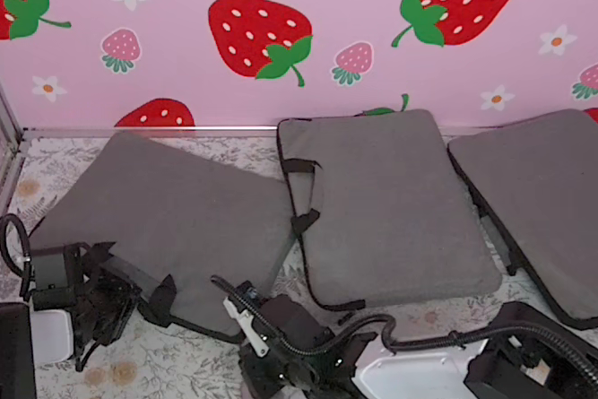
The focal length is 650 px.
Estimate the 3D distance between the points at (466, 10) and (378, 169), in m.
0.300
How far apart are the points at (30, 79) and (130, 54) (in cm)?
19.5
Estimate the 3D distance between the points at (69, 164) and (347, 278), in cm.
56.2
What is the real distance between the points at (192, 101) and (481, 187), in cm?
54.0
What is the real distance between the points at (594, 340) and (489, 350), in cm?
49.3
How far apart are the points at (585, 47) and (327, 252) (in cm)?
58.4
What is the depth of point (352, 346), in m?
0.748
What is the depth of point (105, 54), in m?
1.143
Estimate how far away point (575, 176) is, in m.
1.137
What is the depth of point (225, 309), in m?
0.963
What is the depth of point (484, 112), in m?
1.245
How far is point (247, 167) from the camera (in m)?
1.191
